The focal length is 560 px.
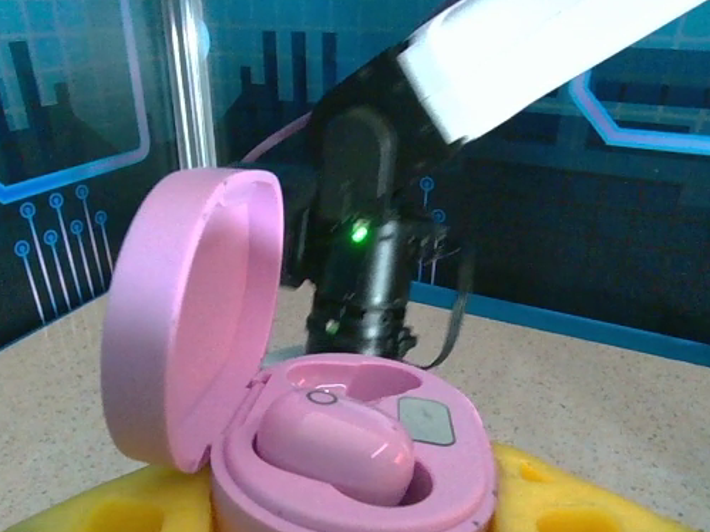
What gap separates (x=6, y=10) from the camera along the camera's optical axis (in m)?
0.546

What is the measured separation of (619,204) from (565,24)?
0.422m

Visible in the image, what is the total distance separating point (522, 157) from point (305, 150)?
0.409m

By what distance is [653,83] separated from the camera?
549 mm

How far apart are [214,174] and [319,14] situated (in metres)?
0.667

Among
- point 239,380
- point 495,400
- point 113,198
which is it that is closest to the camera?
point 239,380

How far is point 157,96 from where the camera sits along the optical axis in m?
0.740

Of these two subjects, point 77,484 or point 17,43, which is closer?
point 77,484

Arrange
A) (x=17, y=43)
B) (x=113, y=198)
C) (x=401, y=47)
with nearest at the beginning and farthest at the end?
(x=401, y=47) → (x=17, y=43) → (x=113, y=198)

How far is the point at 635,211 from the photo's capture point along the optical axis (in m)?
0.599

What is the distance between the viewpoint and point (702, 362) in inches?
23.68

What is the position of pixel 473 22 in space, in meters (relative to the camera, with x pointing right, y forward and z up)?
(0.050, 0.239, 0.104)

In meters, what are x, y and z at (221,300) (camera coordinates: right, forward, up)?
(-0.022, 0.091, -0.006)

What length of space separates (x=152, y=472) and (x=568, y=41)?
9.24 inches

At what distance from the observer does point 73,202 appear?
0.656 metres

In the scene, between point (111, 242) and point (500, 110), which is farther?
point (111, 242)

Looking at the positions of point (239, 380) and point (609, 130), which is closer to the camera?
point (239, 380)

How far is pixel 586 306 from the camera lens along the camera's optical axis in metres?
0.661

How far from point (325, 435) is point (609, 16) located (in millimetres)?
229

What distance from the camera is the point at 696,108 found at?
542 millimetres

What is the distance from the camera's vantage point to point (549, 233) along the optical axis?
0.648 metres

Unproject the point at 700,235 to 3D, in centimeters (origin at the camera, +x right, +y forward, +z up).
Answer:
(36.0, 58.0, 3.2)

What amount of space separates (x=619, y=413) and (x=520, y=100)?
1.182ft
